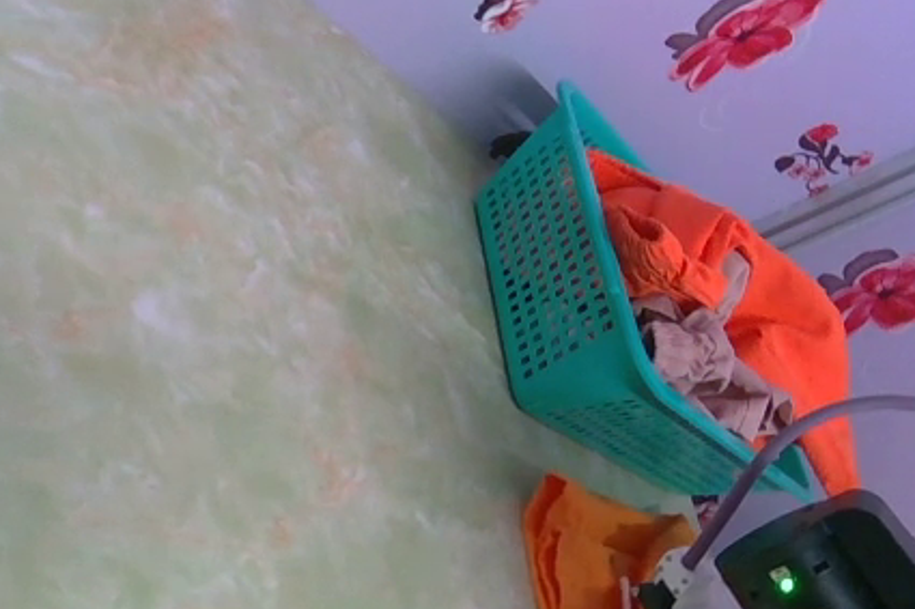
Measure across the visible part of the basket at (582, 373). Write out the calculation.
True span ≈ 29.5 cm
Edges: (525, 145), (655, 482)
Span in pixels = √((655 - 525)² + (482 - 145)²) = 361 px
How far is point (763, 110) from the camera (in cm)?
73.3
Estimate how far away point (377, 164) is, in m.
0.568
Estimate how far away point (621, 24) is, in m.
0.634
